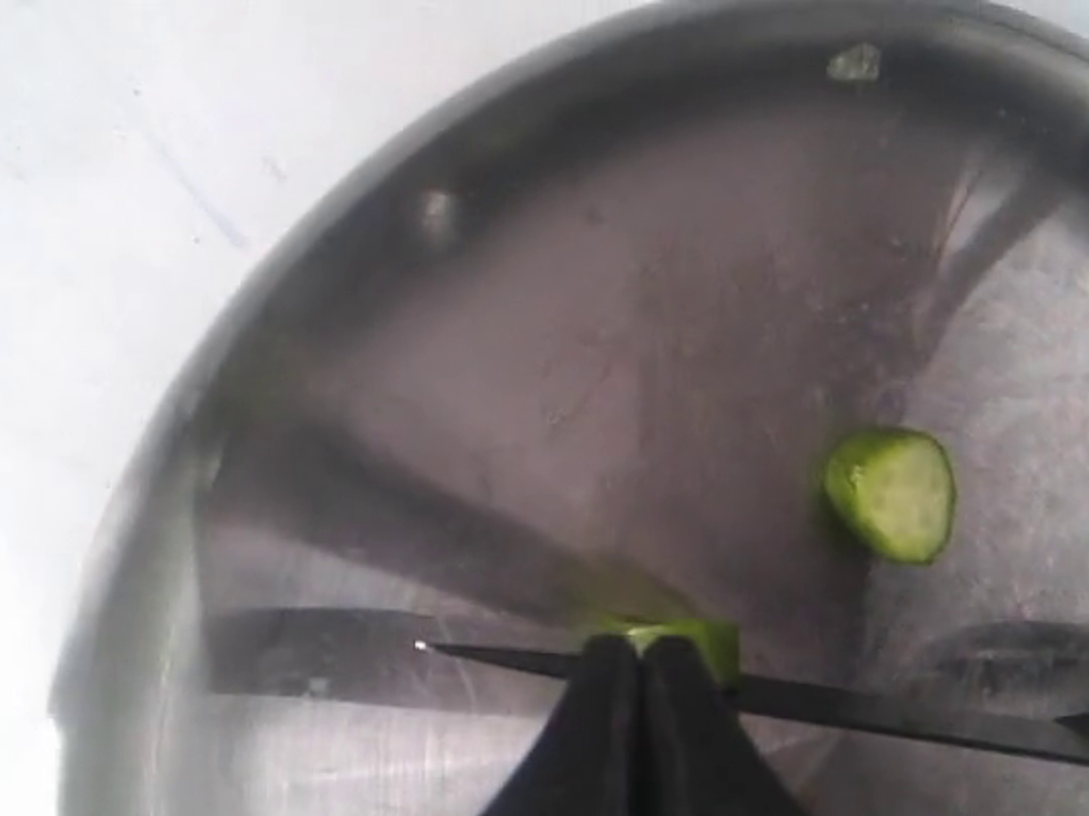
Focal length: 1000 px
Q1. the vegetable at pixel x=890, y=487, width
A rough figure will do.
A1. 0.02 metres.

